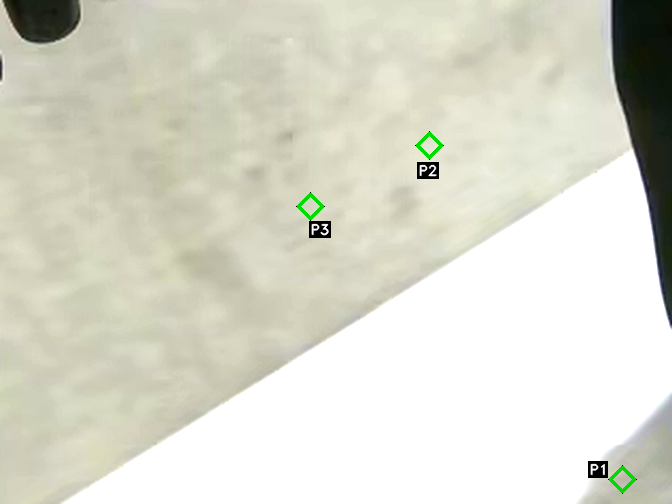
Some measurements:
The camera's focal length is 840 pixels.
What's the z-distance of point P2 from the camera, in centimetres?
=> 74.7 cm
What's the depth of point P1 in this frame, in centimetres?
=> 34.9 cm
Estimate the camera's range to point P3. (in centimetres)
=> 69.7 cm
